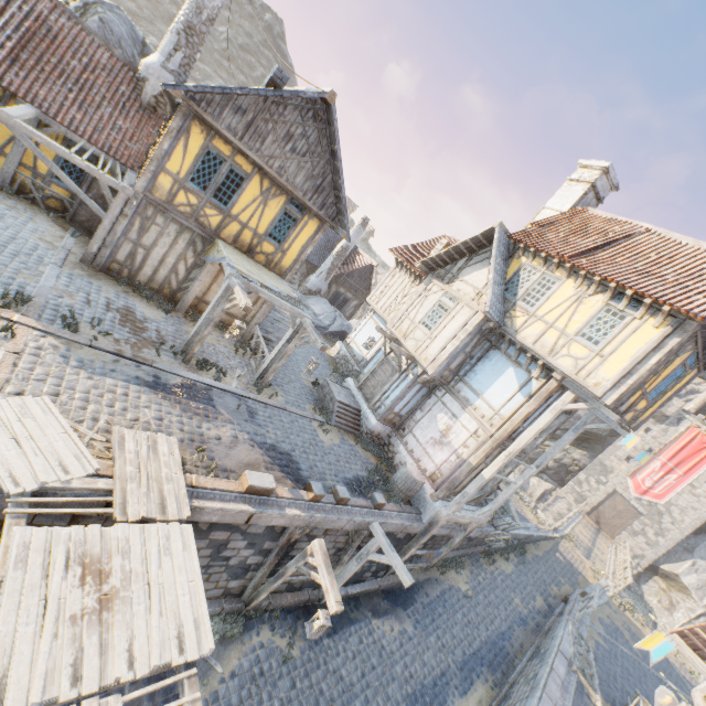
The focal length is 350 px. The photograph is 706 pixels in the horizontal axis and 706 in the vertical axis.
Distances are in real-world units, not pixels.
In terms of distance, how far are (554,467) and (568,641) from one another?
107 feet

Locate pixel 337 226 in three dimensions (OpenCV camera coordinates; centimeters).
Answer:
(-62, -493, 1378)

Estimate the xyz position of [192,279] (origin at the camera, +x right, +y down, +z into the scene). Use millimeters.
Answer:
(-5890, -2692, 12953)

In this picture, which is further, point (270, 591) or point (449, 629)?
point (449, 629)

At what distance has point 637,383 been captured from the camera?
390 inches

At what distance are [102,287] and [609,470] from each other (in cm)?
4583

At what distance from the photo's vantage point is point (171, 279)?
41.6ft

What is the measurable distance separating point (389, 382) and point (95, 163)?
44.2 feet

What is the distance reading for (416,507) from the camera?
12.8 metres

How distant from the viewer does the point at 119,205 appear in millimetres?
10852

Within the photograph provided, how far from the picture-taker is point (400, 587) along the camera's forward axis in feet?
44.0

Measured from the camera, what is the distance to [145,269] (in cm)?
1215

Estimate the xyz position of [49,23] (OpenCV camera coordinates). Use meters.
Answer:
(-9.67, -10.48, 11.23)

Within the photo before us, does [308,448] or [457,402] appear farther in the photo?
[457,402]

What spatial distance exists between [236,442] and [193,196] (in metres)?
8.06

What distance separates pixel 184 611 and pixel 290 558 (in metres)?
4.94

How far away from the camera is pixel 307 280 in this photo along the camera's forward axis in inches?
1049

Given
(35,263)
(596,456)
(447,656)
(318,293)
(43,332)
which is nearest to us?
(43,332)

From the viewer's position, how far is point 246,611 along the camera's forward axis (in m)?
9.37

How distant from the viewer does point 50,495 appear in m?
5.41

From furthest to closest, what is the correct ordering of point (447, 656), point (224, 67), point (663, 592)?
point (224, 67), point (663, 592), point (447, 656)

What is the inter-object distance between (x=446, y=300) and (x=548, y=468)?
36.2 metres
